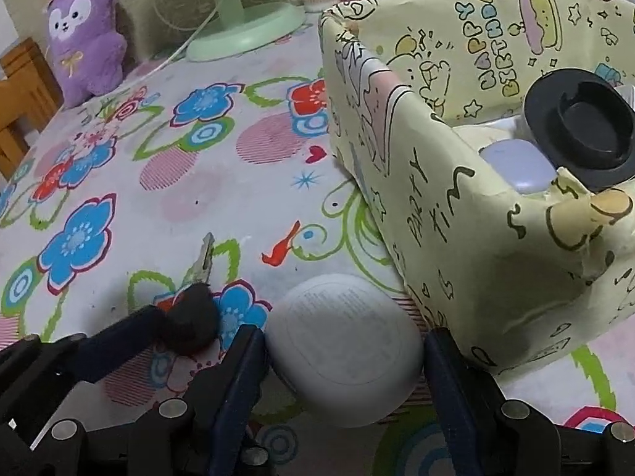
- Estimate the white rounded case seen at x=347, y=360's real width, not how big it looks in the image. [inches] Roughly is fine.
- 2 inches.
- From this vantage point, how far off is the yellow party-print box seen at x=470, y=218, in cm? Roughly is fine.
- 7 centimeters.
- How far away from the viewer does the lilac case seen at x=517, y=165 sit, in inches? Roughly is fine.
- 7 inches.
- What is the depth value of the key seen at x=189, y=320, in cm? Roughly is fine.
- 17 centimeters.
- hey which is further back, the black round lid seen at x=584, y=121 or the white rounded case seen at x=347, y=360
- The black round lid.
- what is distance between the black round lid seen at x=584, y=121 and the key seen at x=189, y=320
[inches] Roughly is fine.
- 8 inches.
